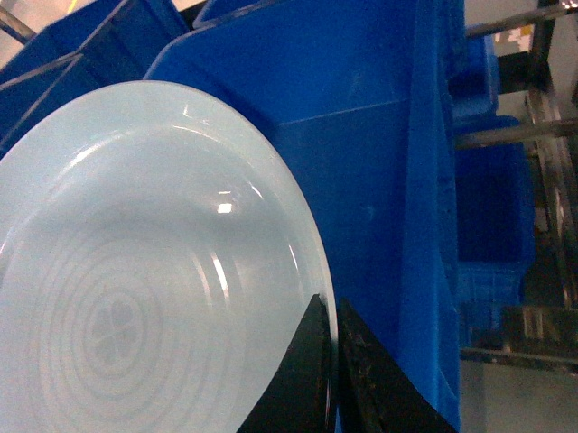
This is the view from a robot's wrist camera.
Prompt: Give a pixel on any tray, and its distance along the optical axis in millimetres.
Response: (136, 271), 135 mm

